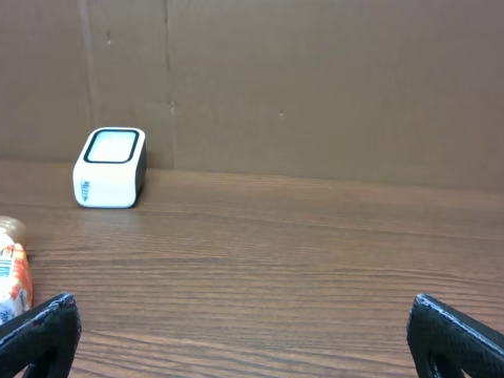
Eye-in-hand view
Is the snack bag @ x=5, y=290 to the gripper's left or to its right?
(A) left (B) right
(A) left
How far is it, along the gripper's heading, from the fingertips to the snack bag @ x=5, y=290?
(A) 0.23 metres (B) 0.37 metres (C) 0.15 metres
(C) 0.15 metres
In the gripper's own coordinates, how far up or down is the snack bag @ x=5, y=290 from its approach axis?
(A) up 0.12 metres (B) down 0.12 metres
(B) down 0.12 metres
